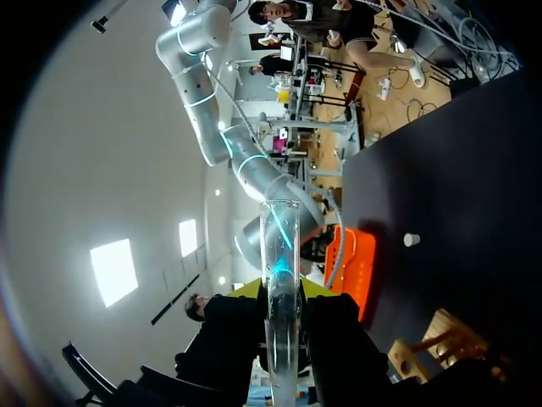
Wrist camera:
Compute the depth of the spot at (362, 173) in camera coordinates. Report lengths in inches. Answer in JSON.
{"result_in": 18.9}

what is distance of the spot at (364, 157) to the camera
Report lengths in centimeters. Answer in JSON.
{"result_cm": 46.0}

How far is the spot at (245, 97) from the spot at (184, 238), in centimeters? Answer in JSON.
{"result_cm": 485.1}

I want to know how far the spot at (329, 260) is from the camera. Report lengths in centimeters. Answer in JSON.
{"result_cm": 53.0}

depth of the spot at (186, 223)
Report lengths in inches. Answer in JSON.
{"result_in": 114.4}

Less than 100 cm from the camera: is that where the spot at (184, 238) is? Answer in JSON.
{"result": false}

